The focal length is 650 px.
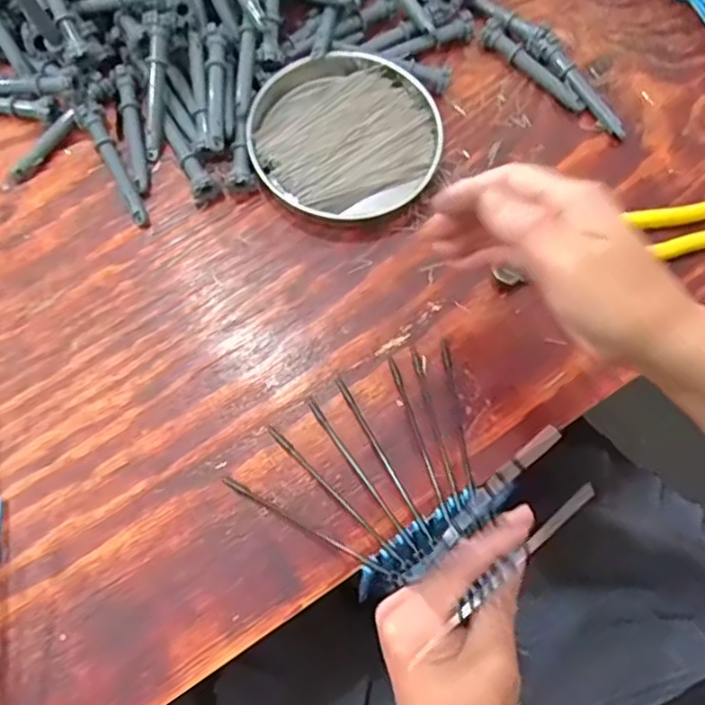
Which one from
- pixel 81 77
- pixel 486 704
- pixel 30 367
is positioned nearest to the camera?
pixel 486 704

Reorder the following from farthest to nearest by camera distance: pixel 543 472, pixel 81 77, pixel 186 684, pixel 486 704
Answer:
pixel 543 472 > pixel 81 77 > pixel 186 684 > pixel 486 704

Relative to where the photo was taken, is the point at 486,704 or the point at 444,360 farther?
the point at 444,360

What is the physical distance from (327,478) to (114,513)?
12.8 cm

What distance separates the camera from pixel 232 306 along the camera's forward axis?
16.99 inches

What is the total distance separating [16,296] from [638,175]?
442mm

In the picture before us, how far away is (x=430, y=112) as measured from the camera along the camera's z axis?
1.526 feet

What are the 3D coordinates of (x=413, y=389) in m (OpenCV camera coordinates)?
(0.039, 0.024, 0.413)

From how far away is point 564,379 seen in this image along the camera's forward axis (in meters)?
0.41

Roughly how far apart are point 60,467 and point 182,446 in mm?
72

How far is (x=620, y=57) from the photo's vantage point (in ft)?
1.65

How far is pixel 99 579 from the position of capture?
1.223 ft

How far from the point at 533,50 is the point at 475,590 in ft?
1.32

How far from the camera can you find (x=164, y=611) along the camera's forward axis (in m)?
0.37

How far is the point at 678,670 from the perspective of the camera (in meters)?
0.41

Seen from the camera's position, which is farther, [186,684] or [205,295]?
[205,295]

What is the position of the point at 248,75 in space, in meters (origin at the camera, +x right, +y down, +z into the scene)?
(-0.074, -0.196, 0.459)

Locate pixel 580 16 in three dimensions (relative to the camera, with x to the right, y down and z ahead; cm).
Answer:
(18.2, -26.8, 51.6)

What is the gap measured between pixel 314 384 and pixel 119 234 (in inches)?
6.77

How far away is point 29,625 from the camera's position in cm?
36.3

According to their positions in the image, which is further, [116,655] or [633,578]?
[633,578]

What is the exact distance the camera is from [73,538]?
1.242 feet

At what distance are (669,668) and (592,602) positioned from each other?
0.07m
